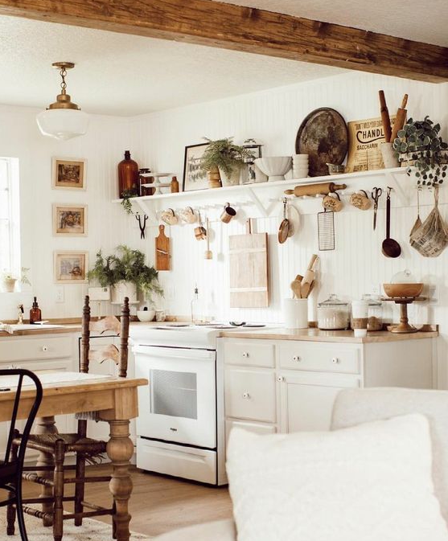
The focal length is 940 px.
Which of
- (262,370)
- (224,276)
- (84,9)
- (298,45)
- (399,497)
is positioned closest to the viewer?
(399,497)

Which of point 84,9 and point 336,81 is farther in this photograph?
point 336,81

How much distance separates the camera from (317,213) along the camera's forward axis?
585cm

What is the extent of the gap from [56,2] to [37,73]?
1.92m

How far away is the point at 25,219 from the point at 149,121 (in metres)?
1.19

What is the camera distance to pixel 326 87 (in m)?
5.81

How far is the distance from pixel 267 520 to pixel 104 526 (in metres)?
2.60

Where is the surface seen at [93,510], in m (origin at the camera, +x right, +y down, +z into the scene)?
(-0.64, 1.18, 4.56)

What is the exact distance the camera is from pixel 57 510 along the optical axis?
4.05 meters

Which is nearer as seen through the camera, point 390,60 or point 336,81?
point 390,60

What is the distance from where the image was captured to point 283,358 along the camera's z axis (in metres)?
5.17

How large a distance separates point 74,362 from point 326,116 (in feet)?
7.39

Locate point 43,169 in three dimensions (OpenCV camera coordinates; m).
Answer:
(-1.29, -0.72, 6.71)

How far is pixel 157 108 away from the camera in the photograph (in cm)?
680

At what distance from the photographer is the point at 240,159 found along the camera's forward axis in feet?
20.1

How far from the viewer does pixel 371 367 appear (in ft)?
16.0

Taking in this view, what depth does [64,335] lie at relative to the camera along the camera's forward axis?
239 inches

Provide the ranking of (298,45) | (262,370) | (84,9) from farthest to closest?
1. (262,370)
2. (298,45)
3. (84,9)

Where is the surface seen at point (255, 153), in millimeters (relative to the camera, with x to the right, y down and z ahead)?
(204, -765, 6164)

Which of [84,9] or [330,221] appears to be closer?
[84,9]

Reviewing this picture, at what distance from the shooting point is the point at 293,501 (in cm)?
217

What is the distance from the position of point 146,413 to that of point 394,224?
190 cm

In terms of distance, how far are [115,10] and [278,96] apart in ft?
7.84
